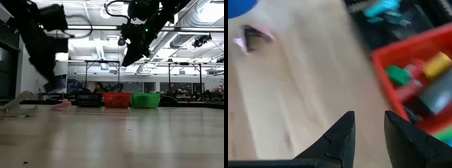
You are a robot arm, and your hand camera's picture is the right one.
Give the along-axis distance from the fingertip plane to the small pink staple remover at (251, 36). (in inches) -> Around 7.7 inches forward.
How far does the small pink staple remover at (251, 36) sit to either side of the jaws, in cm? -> I'd say 16.5 centimeters to the left.
